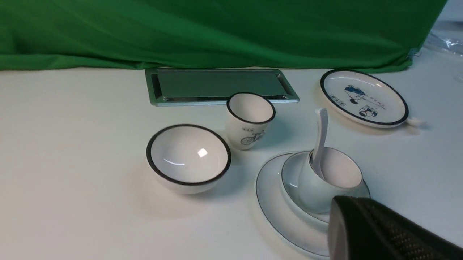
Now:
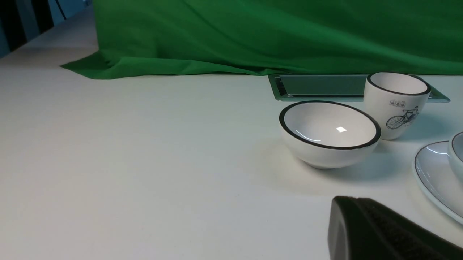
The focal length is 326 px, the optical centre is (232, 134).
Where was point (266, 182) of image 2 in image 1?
[135, 210]
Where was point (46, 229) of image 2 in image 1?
out of view
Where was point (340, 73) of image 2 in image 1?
[214, 67]
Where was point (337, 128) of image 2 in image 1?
[198, 152]
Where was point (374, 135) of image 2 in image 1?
[225, 164]
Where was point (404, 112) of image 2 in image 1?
[253, 135]
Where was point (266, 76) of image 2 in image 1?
[143, 71]
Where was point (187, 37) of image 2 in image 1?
[50, 29]
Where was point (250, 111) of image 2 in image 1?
[124, 121]
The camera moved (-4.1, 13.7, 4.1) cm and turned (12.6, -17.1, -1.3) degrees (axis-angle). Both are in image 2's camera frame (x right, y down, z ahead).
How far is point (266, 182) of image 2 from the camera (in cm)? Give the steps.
Same point in image 1: (135, 210)
Lens distortion: small
Corrected for the turn = (135, 210) rotated by (-12.6, 17.1, 1.3) degrees = (229, 285)
Parallax in y = 285 - 182 = 103 px
Pixels from centre = 285 - 134 = 151 px
Depth = (focal length × move down - pixels from centre × move ahead) / parallax = (326 × 13.7 - 151 × 4.1) / 103 = (4466.2 - 619.1) / 103 = 3847.1 / 103 = 37.4 cm
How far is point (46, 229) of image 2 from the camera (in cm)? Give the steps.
Same point in image 1: out of view, so can't triangulate
Depth ≈ 30.9 cm
